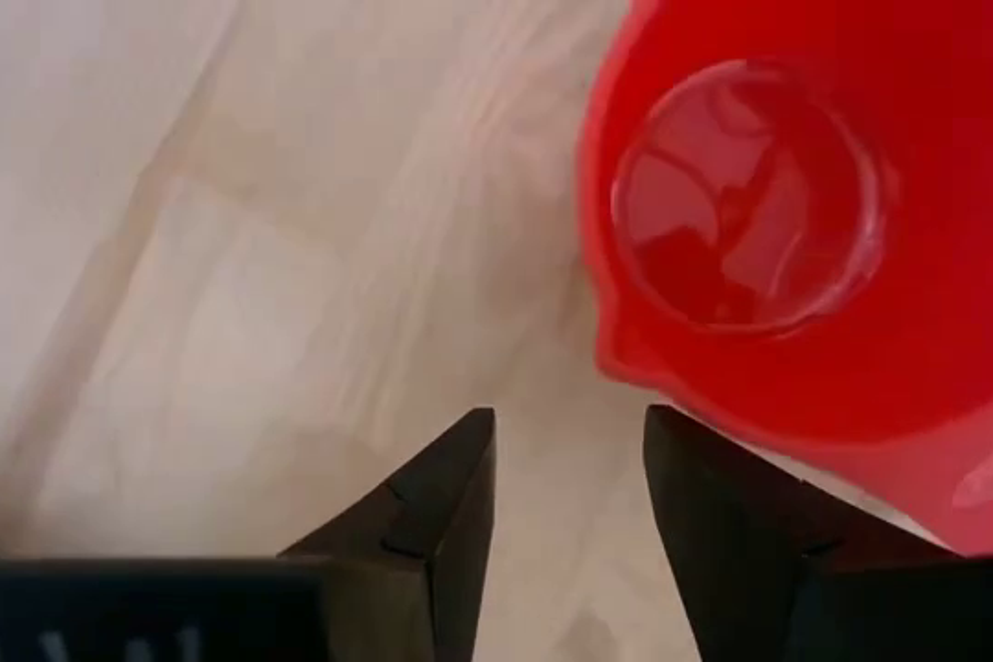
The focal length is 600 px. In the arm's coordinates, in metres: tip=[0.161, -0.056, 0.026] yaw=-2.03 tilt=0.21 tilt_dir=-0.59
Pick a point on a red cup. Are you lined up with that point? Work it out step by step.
Red cup: at (839, 146)
Where the gripper would land: (553, 392)
Offset right in the picture ≈ 0.060 m
Offset up in the picture ≈ 0.057 m
Picture right, in the arm's axes = (cos(yaw), sin(yaw)) = (cos(-2.03), sin(-2.03)) = (-0.443, -0.896)
Picture up, in the arm's axes = (-sin(yaw), cos(yaw)) = (0.896, -0.443)
Move = offset right * picture right + offset up * picture up = 0.060 * (-0.443, -0.896) + 0.057 * (0.896, -0.443) = (0.024, -0.079) m
New position = tip + move = (0.161, -0.056) + (0.024, -0.079) = (0.185, -0.135) m
Length of the move = sqrt(0.024^2 + (-0.079)^2) = 0.083 m
Lined up (within 0.02 m)? 0.083 >= 0.02, so no
